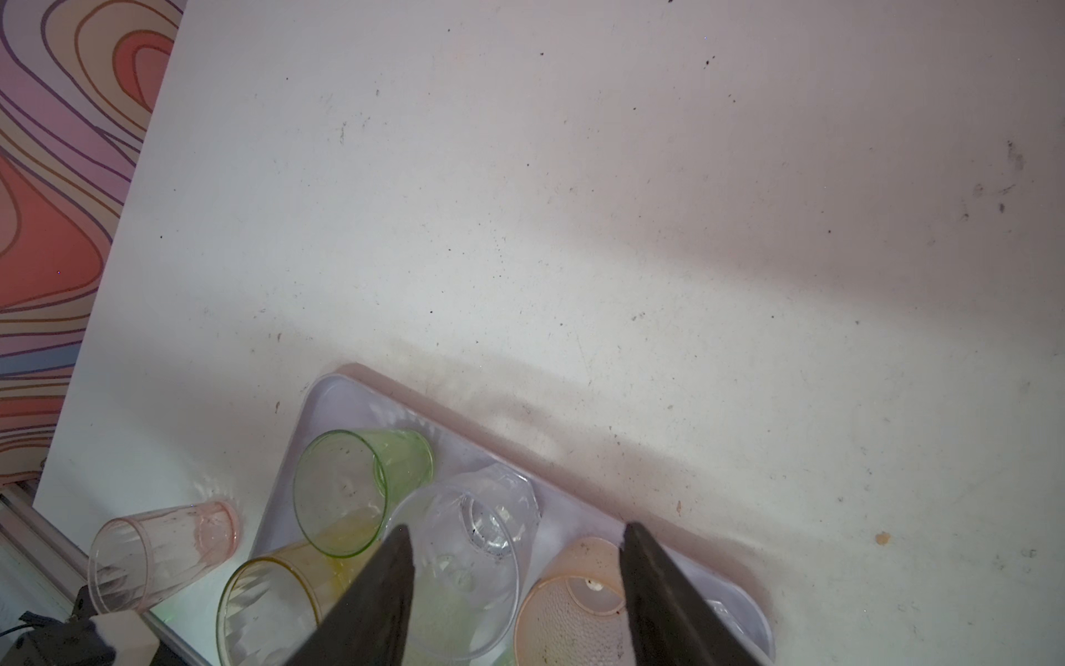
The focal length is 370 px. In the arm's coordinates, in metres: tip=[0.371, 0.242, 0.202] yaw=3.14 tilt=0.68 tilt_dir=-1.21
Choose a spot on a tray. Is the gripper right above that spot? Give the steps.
Tray: at (341, 403)
Going straight down, the gripper lands at: (587, 449)
Gap right in the image: about -0.217 m
Gap up in the image: about 0.029 m
Image right, in the arm's axes = (cos(yaw), sin(yaw)) = (cos(3.14), sin(3.14)) = (-1.000, 0.002)
Image up, in the arm's axes = (-sin(yaw), cos(yaw)) = (-0.002, -1.000)
Move = gap right * image right + gap up * image up = -0.217 * (-1.000, 0.002) + 0.029 * (-0.002, -1.000) = (0.217, -0.029) m
Target = tip + move = (0.371, 0.242) + (0.217, -0.029) = (0.588, 0.213) m
Distance to move = sqrt(0.217^2 + (-0.029)^2) = 0.219 m
Lined up (within 0.02 m)? 0.219 >= 0.02, so no
